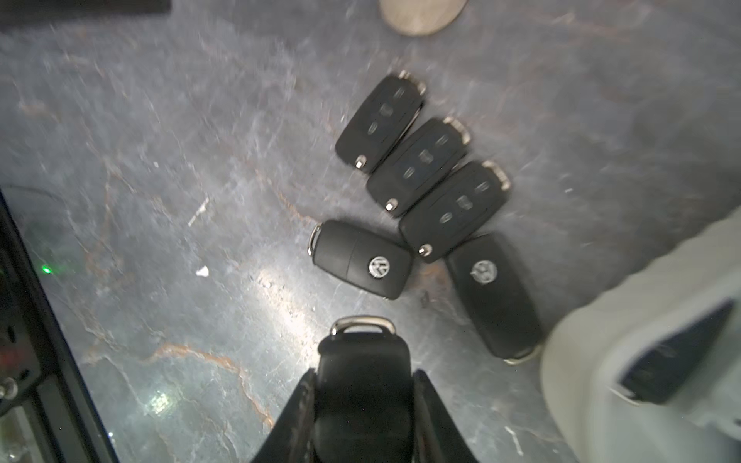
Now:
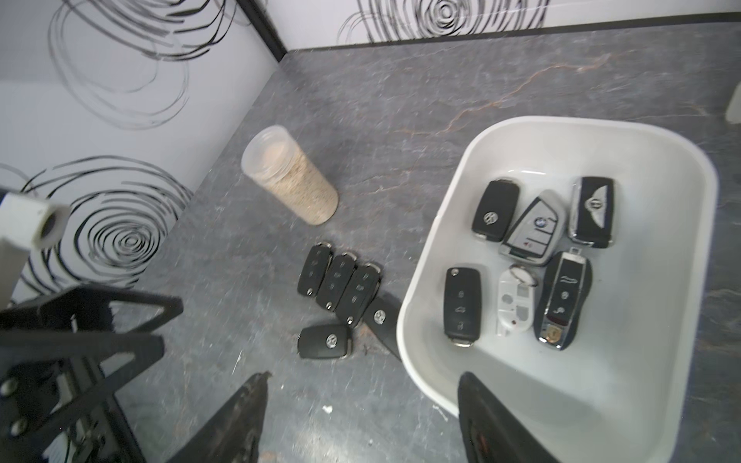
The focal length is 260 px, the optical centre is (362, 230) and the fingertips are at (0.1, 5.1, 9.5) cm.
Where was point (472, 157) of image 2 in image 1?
out of view
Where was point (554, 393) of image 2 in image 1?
out of view
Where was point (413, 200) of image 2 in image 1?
[629, 76]
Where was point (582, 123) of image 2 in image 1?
out of view
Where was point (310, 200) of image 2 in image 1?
out of view
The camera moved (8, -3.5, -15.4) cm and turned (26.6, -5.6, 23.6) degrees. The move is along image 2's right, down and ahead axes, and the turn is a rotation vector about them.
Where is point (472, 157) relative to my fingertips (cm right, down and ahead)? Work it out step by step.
Same point in image 1: out of view, so can't triangulate
Depth by eye ≈ 25.3 cm
Right of the camera ≈ 10.8 cm
Down from the camera ≈ -6.6 cm
From the fingertips = (right, down, depth) − fingertips = (10.8, -6.6, 25.3) − (0.1, 5.1, 9.5) = (10.7, -11.7, 15.8) cm
Between the fingers? no
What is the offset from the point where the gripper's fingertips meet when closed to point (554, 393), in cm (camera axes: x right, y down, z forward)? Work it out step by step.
Same point in image 1: out of view, so can't triangulate
Depth by eye ≈ 20.7 cm
Right of the camera ≈ 15.4 cm
Down from the camera ≈ 12.2 cm
From the fingertips = (right, down, depth) − fingertips = (15.4, 12.2, 20.7) − (0.1, 5.1, 9.5) = (15.3, 7.1, 11.2) cm
Between the fingers? no
